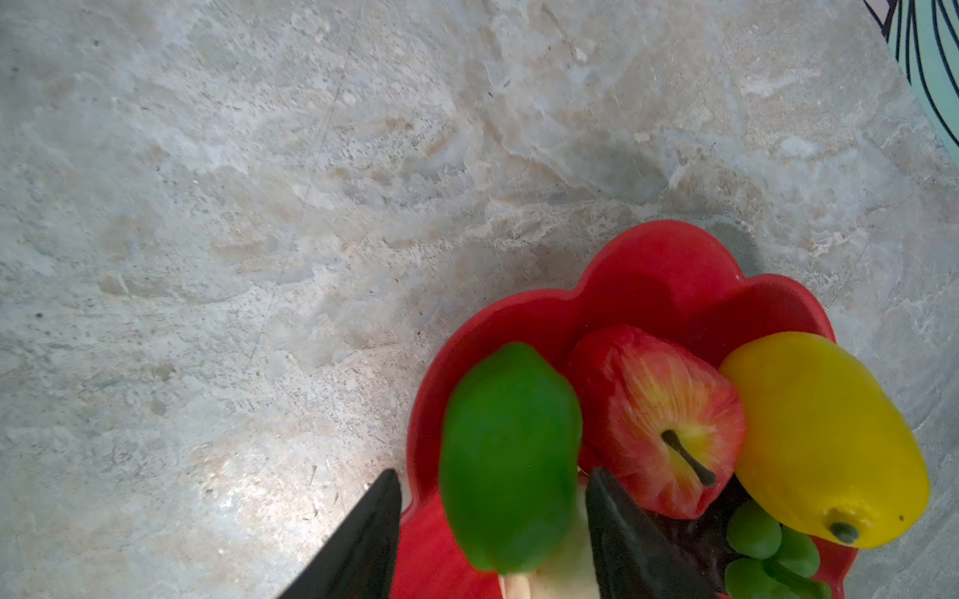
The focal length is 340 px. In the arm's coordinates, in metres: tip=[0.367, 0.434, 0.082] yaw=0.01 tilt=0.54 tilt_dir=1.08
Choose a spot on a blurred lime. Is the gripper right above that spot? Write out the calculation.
Blurred lime: at (507, 450)
Where the gripper would land: (489, 487)
Gap right in the image ≈ 0.004 m
Gap up in the image ≈ 0.010 m
Image right, in the arm's axes = (cos(yaw), sin(yaw)) = (cos(0.01), sin(0.01)) = (1.000, 0.010)
Image up, in the arm's axes = (-sin(yaw), cos(yaw)) = (-0.010, 1.000)
Move = gap right × image right + gap up × image up = 0.004 × (1.000, 0.010) + 0.010 × (-0.010, 1.000) = (0.004, 0.010) m
Goal = tip + move = (0.367, 0.434) + (0.004, 0.010) = (0.371, 0.444) m
Distance to move = √(0.004² + 0.010²) = 0.011 m
Lined up (within 0.02 m)? 0.011 < 0.02, so yes
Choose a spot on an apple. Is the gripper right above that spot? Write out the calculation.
Apple: at (659, 419)
Where the gripper would land: (489, 487)
Gap right in the image ≈ 0.064 m
Gap up in the image ≈ 0.009 m
Image right, in the arm's axes = (cos(yaw), sin(yaw)) = (cos(0.01), sin(0.01)) = (1.000, 0.010)
Image up, in the arm's axes = (-sin(yaw), cos(yaw)) = (-0.010, 1.000)
Move = gap right × image right + gap up × image up = 0.064 × (1.000, 0.010) + 0.009 × (-0.010, 1.000) = (0.064, 0.010) m
Goal = tip + move = (0.367, 0.434) + (0.064, 0.010) = (0.431, 0.444) m
Distance to move = √(0.064² + 0.010²) = 0.065 m
Lined up (within 0.02 m)? 0.065 ≥ 0.02, so no
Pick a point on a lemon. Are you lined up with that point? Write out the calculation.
Lemon: at (825, 436)
Where the gripper would land: (489, 487)
Gap right in the image ≈ 0.118 m
Gap up in the image ≈ 0.005 m
Image right, in the arm's axes = (cos(yaw), sin(yaw)) = (cos(0.01), sin(0.01)) = (1.000, 0.010)
Image up, in the arm's axes = (-sin(yaw), cos(yaw)) = (-0.010, 1.000)
Move = gap right × image right + gap up × image up = 0.118 × (1.000, 0.010) + 0.005 × (-0.010, 1.000) = (0.118, 0.006) m
Goal = tip + move = (0.367, 0.434) + (0.118, 0.006) = (0.485, 0.440) m
Distance to move = √(0.118² + 0.006²) = 0.118 m
Lined up (within 0.02 m)? 0.118 ≥ 0.02, so no
